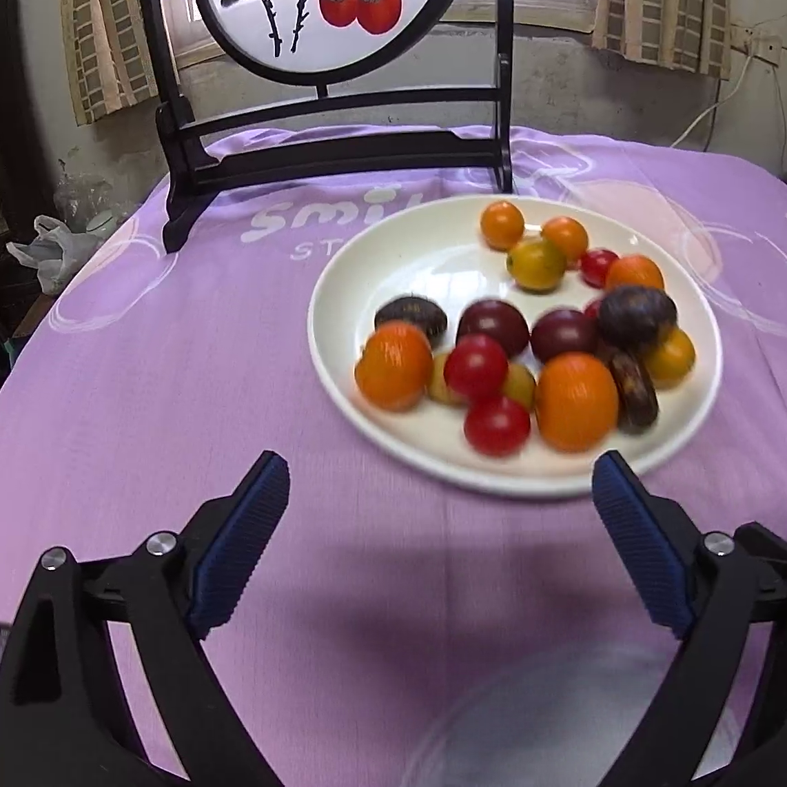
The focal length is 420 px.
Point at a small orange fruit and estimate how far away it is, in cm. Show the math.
Location: (501, 222)
Edge pixels: (485, 240), (518, 208)
Apparent size = sqrt((518 - 485)^2 + (240 - 208)^2) = 46 px
True size: about 3.5 cm
Distance from the camera = focal length * true size / apparent size = 420 * 3.5 / 46 = 32.0 cm
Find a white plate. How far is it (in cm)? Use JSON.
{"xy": [428, 250], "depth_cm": 31.8}
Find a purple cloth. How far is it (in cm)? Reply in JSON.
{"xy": [405, 601], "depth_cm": 16.2}
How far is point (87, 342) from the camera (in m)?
0.266
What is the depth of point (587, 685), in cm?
12.9
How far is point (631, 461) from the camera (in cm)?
17.0
